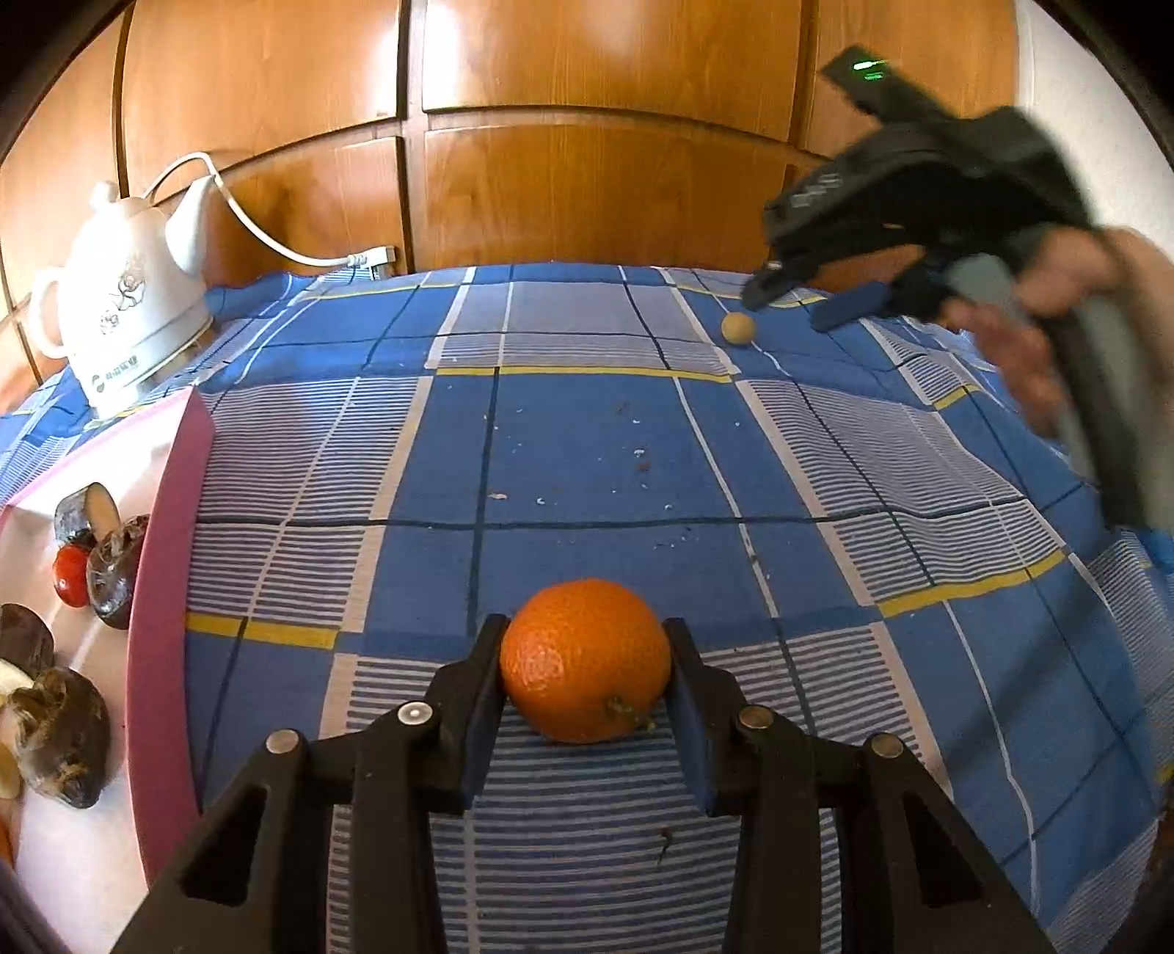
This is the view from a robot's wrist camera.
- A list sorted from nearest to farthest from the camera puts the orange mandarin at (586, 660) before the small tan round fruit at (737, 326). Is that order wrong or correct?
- correct
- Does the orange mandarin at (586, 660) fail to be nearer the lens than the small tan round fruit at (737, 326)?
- no
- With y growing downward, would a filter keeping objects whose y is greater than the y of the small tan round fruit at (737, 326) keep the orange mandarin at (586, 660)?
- yes
